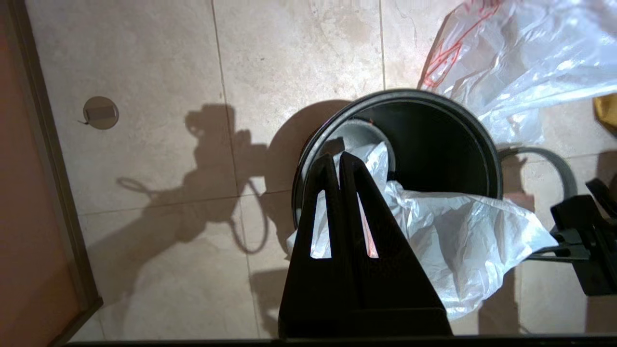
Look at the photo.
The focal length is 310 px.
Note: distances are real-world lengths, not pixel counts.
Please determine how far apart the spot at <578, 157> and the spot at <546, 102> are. 28.3cm
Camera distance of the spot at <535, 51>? 45.6cm
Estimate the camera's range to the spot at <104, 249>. 62.9cm
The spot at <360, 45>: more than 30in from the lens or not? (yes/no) no
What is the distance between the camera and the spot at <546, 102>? 48.4cm
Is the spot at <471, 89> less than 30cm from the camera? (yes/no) no
